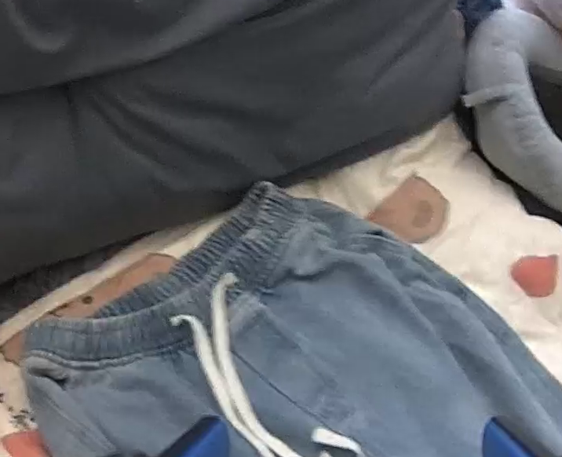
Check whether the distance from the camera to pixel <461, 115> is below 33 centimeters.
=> no
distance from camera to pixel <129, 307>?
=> 52.7 centimeters
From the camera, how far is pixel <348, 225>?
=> 60.5 centimeters
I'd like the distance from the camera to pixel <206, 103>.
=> 52.7 centimeters
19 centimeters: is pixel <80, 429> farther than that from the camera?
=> yes
